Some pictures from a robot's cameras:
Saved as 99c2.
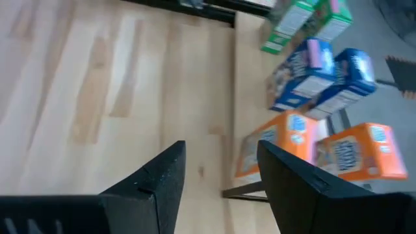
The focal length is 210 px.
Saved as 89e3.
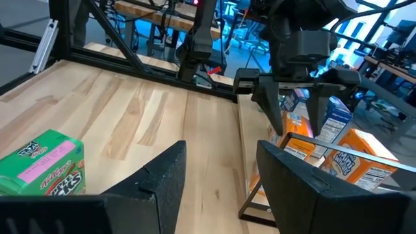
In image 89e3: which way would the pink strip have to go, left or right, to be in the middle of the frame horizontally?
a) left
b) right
b
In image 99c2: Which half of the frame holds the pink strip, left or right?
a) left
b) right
b
